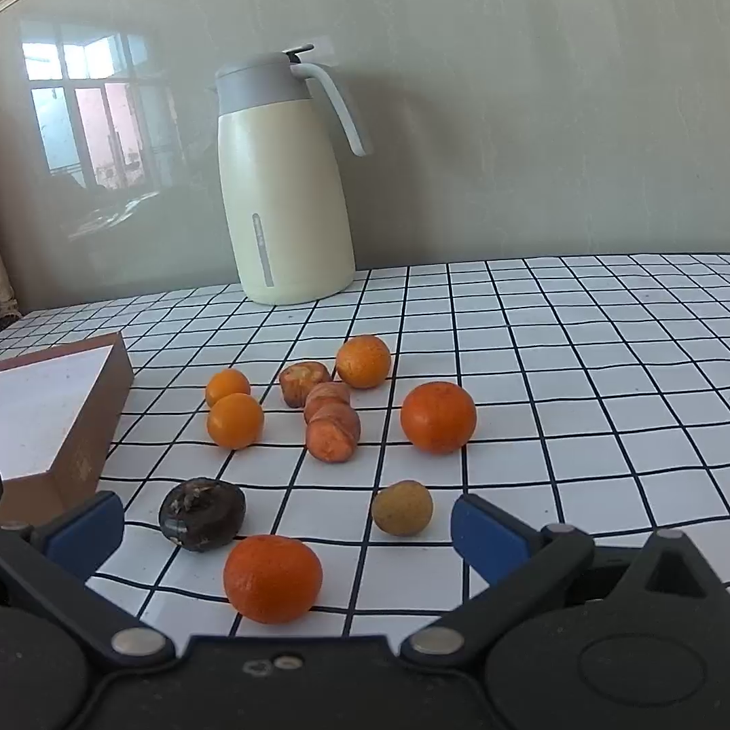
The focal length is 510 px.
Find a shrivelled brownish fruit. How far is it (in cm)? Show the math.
Position in the image: (201, 515)
Edges: (195, 551), (208, 478)
Apparent size = √((208 - 195)² + (551 - 478)²) = 74 px
Real size ≈ 3.6 cm
Distance = focal length × real size / apparent size = 510 × 3.6 / 74 = 24.8 cm
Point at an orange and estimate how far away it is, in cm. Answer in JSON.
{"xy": [273, 576], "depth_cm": 18.0}
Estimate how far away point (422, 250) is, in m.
0.603
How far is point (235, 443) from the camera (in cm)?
30.6
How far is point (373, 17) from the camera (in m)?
0.484
